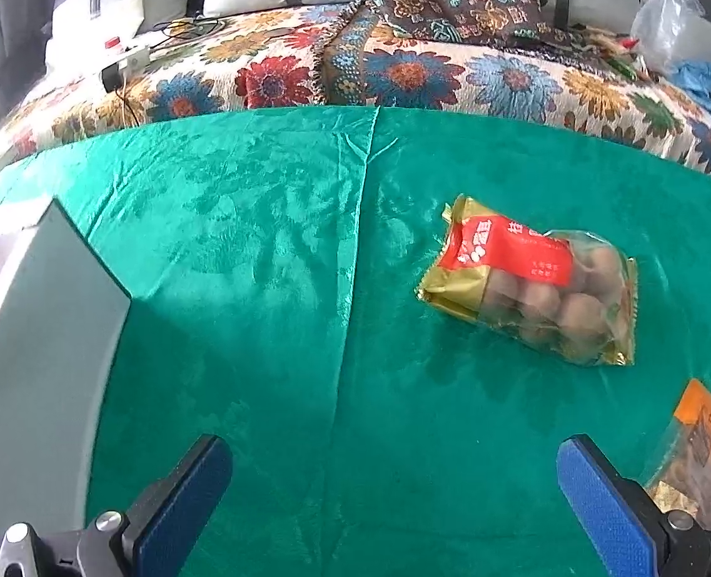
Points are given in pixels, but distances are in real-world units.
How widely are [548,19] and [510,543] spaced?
34.13 inches

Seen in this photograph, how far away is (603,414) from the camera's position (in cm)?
18.3

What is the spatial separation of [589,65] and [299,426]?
88.6 centimetres

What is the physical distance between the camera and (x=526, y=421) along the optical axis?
0.613ft

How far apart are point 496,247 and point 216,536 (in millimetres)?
210

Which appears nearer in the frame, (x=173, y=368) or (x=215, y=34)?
(x=173, y=368)

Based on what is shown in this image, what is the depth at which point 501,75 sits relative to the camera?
0.575 meters

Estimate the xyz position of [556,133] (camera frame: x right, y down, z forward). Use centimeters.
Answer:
(20.2, -16.6, 33.7)

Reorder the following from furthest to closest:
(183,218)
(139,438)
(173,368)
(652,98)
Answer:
(652,98)
(183,218)
(173,368)
(139,438)

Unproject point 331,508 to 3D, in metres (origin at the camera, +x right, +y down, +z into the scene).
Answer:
(-0.014, 0.108, 0.169)

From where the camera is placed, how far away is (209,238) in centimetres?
26.9

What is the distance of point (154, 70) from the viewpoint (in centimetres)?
66.0

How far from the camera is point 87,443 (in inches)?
7.14

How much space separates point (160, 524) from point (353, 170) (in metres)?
0.279

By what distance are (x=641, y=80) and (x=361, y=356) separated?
97.0 cm

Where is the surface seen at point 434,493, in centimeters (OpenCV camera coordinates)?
(3.8, 10.2, 17.0)

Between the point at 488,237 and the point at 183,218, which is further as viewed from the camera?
the point at 183,218

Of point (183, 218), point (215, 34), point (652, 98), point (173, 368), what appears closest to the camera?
point (173, 368)

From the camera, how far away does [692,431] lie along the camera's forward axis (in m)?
0.159

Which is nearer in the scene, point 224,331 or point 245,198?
point 224,331

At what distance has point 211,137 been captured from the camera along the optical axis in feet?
1.127

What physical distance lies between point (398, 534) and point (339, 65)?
668 millimetres

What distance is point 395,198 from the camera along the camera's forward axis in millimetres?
280
